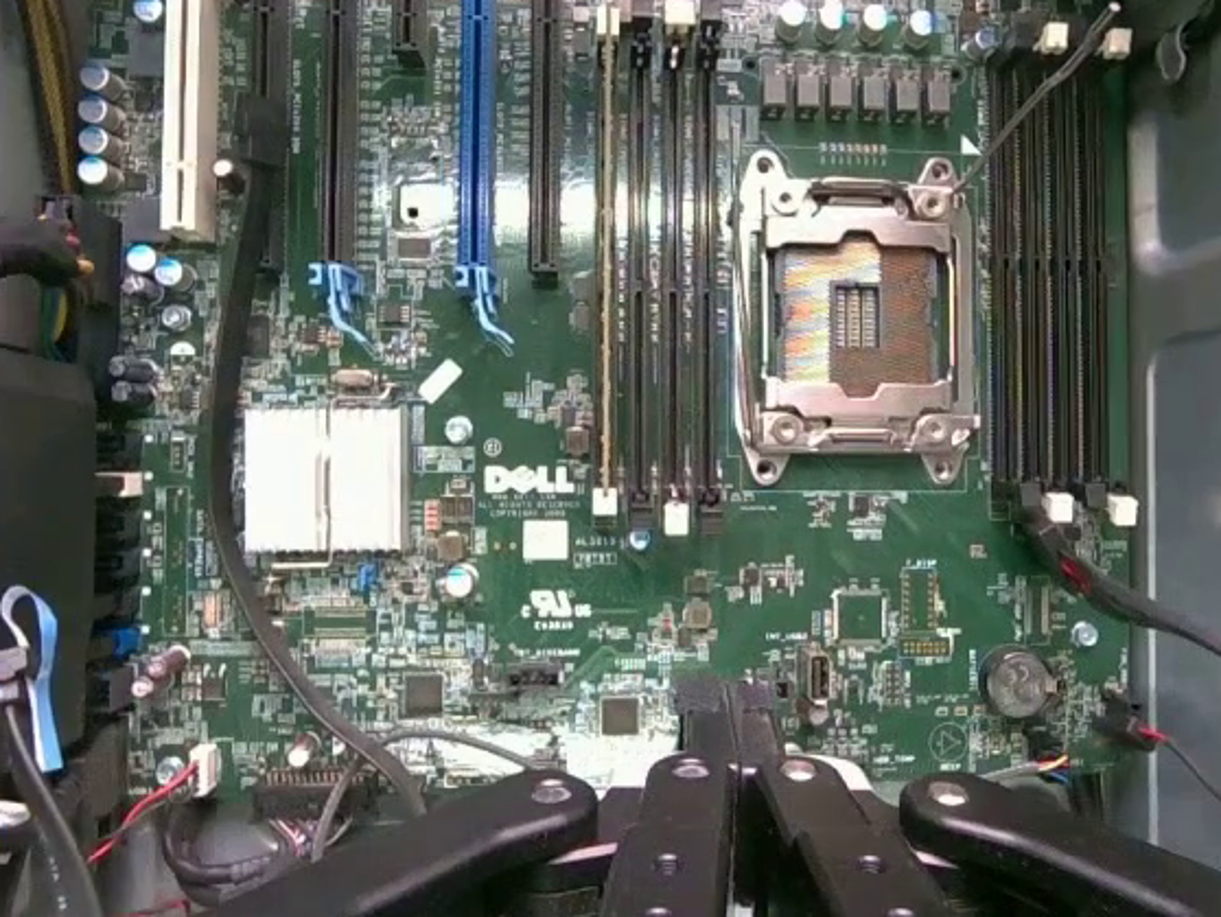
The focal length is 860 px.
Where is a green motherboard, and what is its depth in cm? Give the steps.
Pixel: (537, 403)
Endpoints: (248, 347), (1123, 347)
Span in the image = 1123 - 248 = 875 px
Physical span ≈ 27.5 cm
Distance = focal length * physical span / span in the image = 860 * 27.5 / 875 = 27.0 cm
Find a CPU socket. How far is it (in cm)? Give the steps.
Pixel: (854, 270)
Endpoints: (856, 180), (856, 454)
Span in the image = 454 - 180 = 274 px
Physical span ≈ 8.5 cm
Distance = focal length * physical span / span in the image = 860 * 8.5 / 274 = 26.7 cm
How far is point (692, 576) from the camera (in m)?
0.265
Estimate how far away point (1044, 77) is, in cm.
27.5
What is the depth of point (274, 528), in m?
0.248
